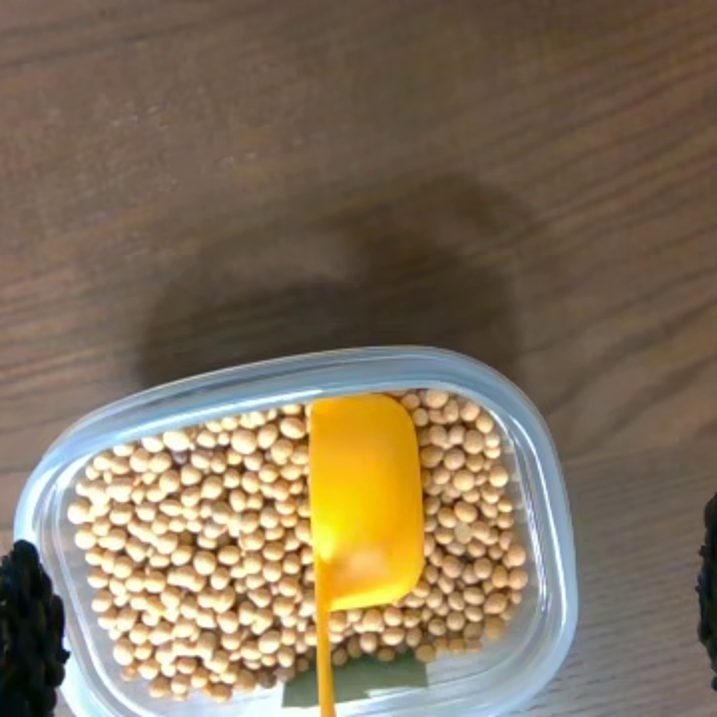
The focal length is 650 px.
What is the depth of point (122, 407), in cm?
18.8
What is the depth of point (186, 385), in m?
0.19
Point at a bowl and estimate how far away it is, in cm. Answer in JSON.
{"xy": [482, 684], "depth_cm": 20.0}
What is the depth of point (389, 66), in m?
0.23
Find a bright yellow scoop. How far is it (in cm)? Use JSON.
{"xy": [363, 477], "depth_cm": 19.0}
